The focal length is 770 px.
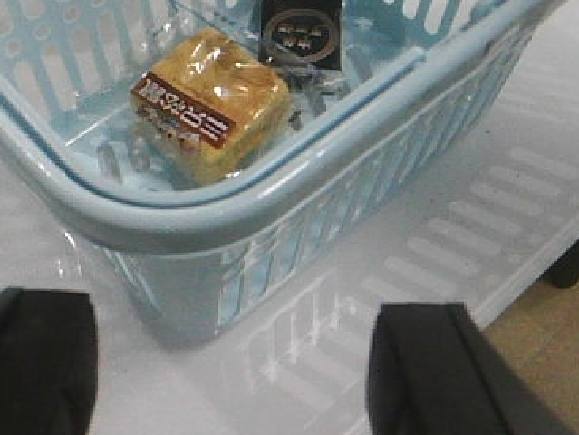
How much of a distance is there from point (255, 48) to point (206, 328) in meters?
0.206

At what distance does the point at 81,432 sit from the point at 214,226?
149mm

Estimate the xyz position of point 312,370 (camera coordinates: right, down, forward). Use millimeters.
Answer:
(12, 81, 418)

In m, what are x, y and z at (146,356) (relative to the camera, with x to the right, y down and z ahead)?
(-0.077, 0.074, 0.417)

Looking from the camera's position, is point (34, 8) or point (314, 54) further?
point (314, 54)

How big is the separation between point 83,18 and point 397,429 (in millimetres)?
381

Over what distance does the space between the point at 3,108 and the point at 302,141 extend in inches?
4.22

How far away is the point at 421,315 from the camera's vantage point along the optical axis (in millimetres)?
110

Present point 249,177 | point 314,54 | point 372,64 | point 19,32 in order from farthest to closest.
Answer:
point 372,64, point 314,54, point 19,32, point 249,177

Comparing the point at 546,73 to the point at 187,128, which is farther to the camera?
the point at 546,73

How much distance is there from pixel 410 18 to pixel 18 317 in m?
0.447

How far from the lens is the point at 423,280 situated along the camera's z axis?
1.469ft

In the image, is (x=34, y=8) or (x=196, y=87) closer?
(x=34, y=8)

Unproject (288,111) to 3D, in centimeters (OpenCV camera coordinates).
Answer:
(0.0, -6.8, 49.3)

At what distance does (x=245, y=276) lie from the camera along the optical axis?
1.199 feet

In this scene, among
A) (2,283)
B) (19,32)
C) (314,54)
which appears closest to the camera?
(19,32)

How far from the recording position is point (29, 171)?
0.258 m

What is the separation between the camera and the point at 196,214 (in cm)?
24.9

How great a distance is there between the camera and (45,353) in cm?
9.9

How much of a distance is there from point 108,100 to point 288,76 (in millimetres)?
116

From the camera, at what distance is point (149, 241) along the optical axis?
25.1 cm

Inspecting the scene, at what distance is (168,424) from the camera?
40.0cm

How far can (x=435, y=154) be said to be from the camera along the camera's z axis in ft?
1.537
